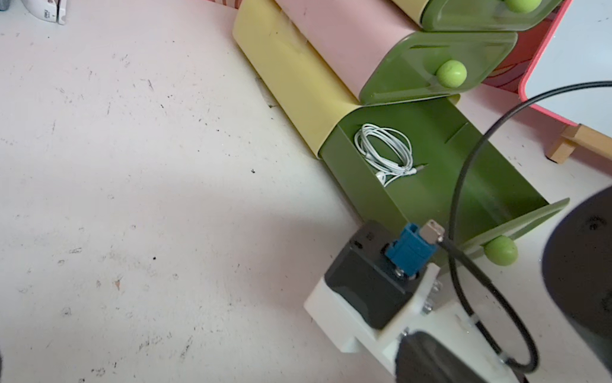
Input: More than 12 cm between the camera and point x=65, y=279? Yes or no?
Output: Yes
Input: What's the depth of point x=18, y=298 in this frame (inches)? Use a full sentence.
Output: Seen from the camera, point x=18, y=298 lies at a depth of 8.3 in.
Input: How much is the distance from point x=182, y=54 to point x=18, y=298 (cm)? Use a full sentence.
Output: Point x=182, y=54 and point x=18, y=298 are 29.4 cm apart.
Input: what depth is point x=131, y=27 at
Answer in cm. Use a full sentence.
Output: The depth of point x=131, y=27 is 40.6 cm.
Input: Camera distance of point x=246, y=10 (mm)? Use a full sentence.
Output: Along the camera's viewing axis, point x=246, y=10 is 430 mm out.
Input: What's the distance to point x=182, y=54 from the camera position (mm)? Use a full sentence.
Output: Point x=182, y=54 is at a depth of 420 mm.
